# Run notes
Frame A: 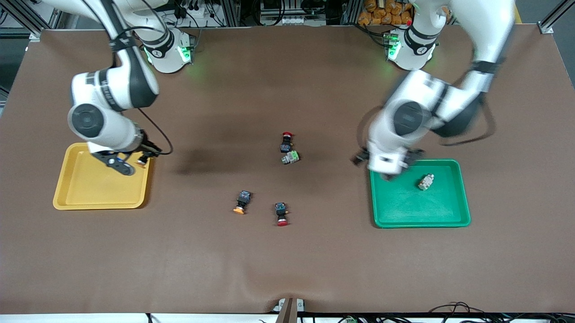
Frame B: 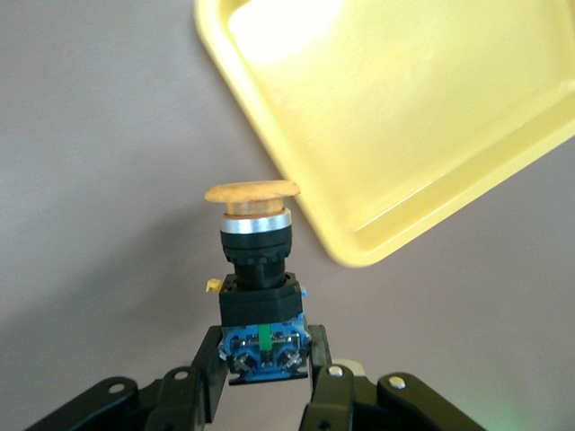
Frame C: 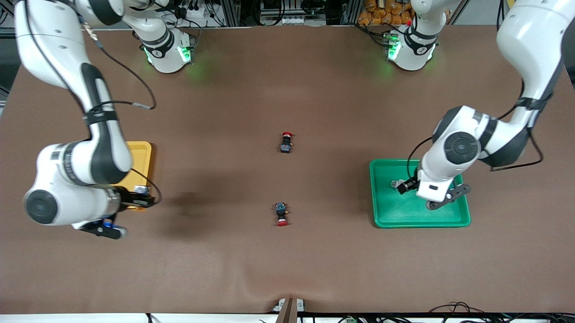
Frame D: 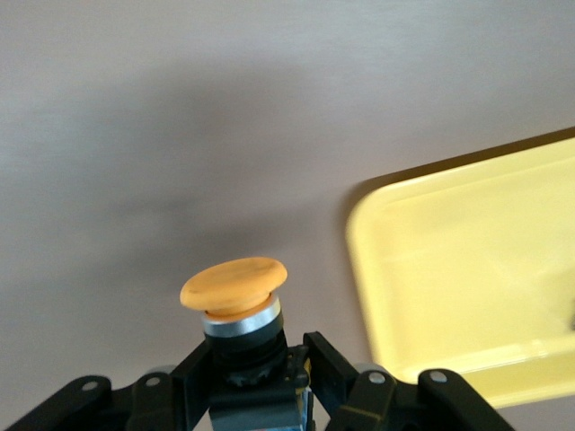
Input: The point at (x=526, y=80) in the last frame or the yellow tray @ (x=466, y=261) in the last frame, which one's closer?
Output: The point at (x=526, y=80) in the last frame
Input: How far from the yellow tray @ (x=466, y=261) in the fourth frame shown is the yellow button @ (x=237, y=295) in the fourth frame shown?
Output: 0.261 m
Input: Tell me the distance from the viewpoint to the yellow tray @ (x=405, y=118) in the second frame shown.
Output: 0.315 m
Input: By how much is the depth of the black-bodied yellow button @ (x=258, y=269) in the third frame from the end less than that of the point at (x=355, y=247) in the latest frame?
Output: 0.145 m
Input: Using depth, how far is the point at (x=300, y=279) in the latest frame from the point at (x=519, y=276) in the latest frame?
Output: 0.202 m
